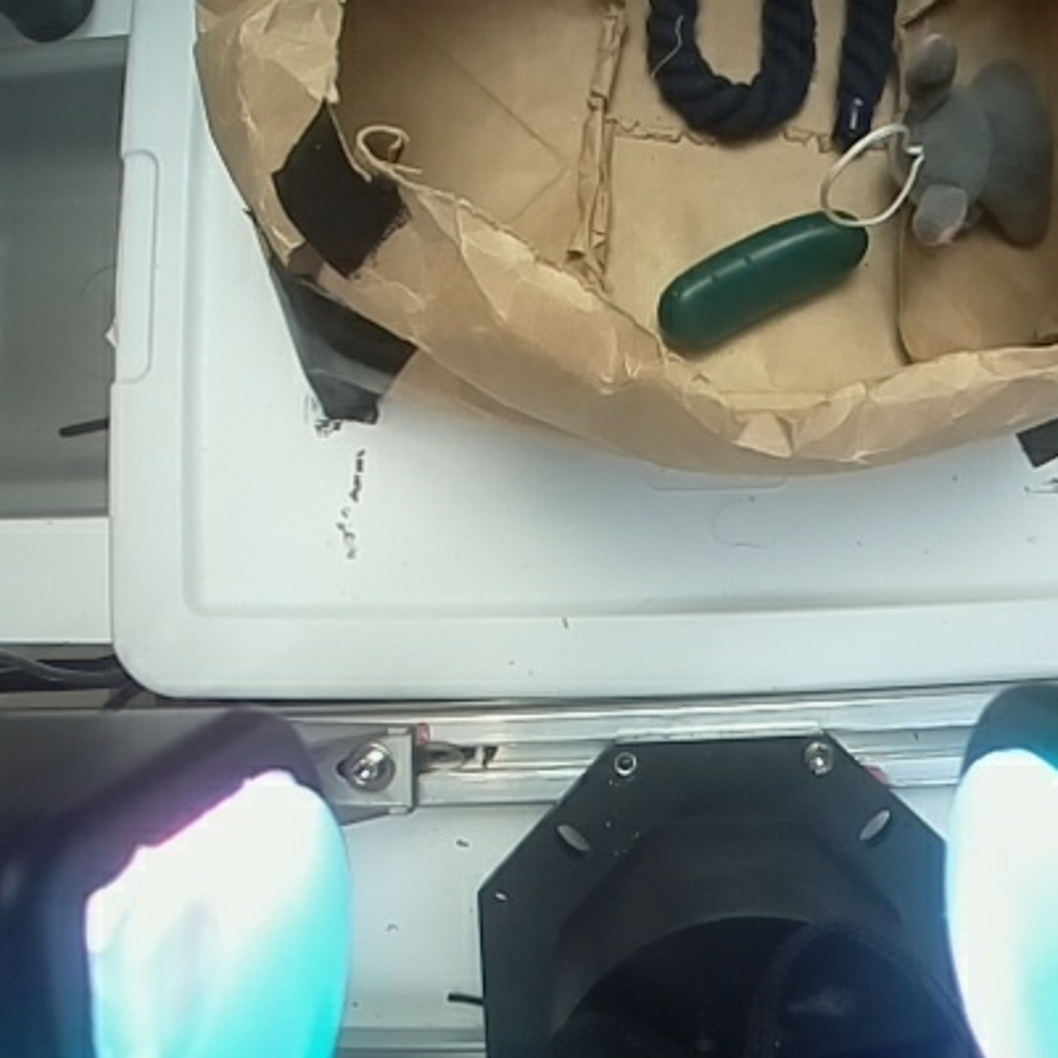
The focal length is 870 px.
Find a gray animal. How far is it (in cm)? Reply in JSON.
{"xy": [982, 133], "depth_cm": 27.5}
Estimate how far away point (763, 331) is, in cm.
29.1
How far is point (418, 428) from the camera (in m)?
0.29
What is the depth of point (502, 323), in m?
0.18
